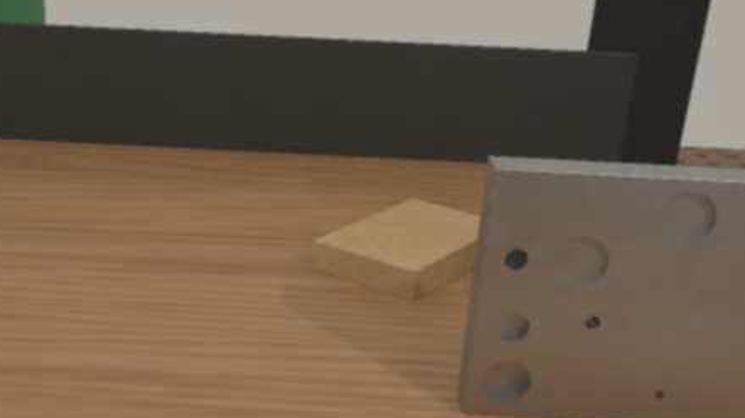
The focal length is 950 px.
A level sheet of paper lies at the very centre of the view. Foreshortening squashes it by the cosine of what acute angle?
Approximately 72°.
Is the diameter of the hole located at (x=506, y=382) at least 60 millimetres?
Nope.
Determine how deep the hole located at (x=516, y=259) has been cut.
Approximately 16 millimetres.
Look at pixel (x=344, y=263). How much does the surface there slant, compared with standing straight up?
Approximately 0°.
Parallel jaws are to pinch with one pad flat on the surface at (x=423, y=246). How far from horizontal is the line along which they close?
Approximately 90°.
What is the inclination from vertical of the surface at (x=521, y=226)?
Approximately 0°.
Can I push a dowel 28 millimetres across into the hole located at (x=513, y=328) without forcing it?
Nope.
